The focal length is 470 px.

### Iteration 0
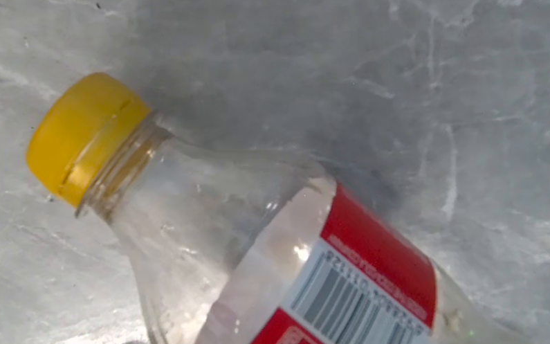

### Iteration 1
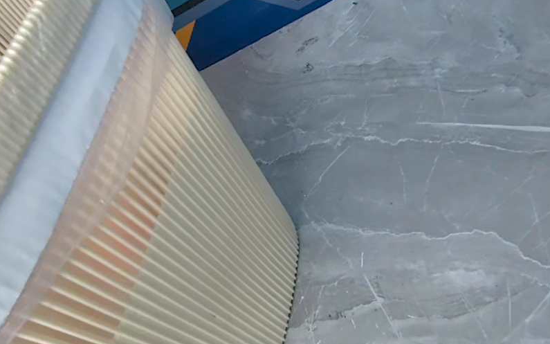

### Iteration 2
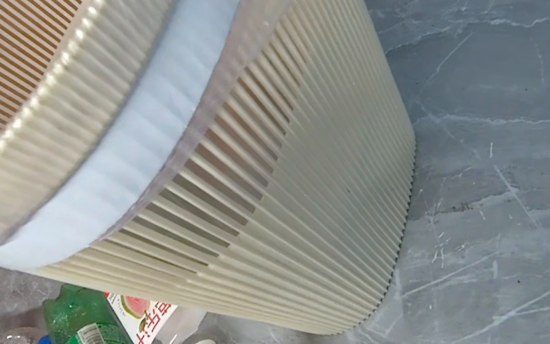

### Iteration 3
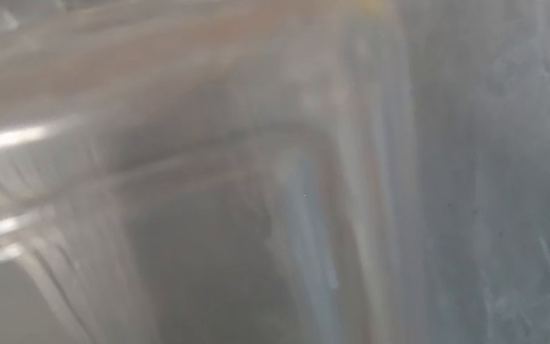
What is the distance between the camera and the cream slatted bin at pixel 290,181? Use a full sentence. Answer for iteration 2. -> The picture puts the cream slatted bin at pixel 290,181 at a depth of 20.5 cm.
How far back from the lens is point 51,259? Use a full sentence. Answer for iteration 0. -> By my estimate, point 51,259 is 15.5 cm from the camera.
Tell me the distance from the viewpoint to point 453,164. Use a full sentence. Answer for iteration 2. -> The distance between the lens and point 453,164 is 36.6 cm.
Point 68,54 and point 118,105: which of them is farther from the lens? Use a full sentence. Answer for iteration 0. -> From the camera's viewpoint, the farther of point 68,54 and point 118,105 is point 68,54.
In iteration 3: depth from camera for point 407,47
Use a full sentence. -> Point 407,47 sits 12.4 cm from the camera.
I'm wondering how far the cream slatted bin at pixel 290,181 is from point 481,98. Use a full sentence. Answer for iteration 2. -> The estimated distance from the cream slatted bin at pixel 290,181 to point 481,98 is 23.7 cm.
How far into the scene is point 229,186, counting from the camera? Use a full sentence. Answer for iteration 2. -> Point 229,186 sits 17.3 cm from the camera.
